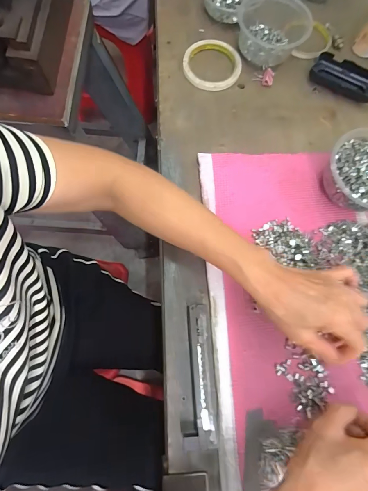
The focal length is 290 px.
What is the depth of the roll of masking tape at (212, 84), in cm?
48.6
